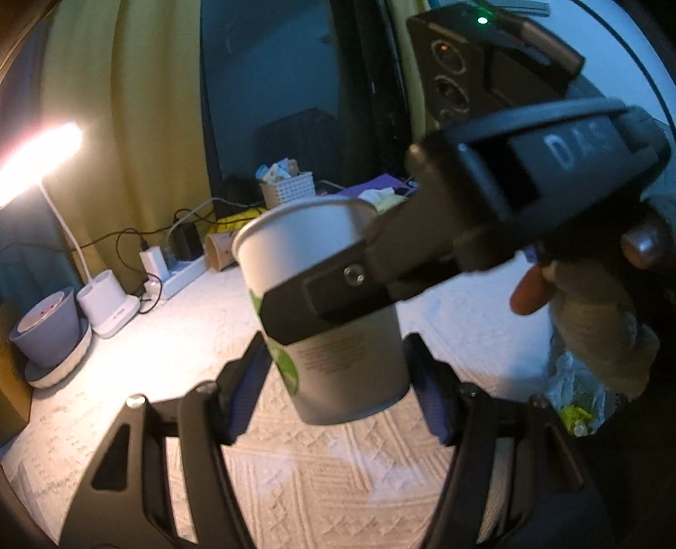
Question: Quick one: depth of the white paper cup at x=352, y=373? Use millimeters.
Answer: 82 millimeters

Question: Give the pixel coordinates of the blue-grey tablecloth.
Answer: no blue-grey tablecloth in this image

Question: What's the distance from my viewpoint to the white textured tablecloth at x=320, y=476? Use millimeters.
Answer: 127 millimeters

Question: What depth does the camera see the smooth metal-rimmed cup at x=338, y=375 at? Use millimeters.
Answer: no smooth metal-rimmed cup in view

